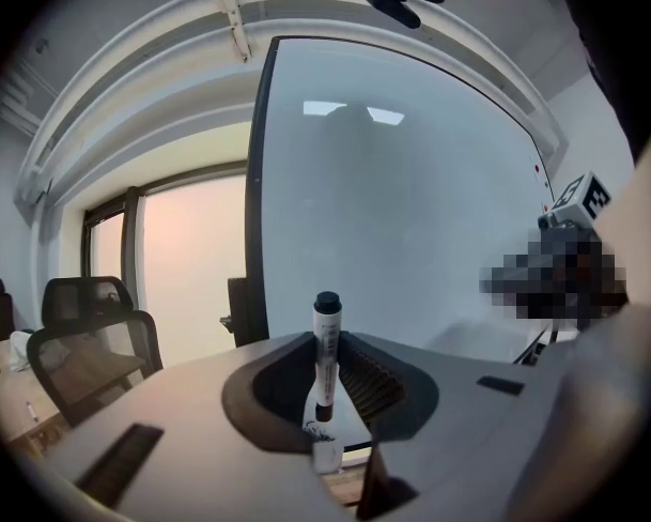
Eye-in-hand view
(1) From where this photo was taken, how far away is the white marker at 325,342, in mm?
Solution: Looks like 93 millimeters.
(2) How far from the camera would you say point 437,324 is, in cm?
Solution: Estimated at 20.7 centimeters.
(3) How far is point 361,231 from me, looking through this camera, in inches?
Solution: Roughly 7.6 inches from the viewpoint.
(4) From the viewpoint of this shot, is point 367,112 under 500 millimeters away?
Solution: Yes
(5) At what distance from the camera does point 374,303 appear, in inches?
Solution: Somewhere near 7.6 inches.
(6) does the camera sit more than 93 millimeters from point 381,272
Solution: Yes
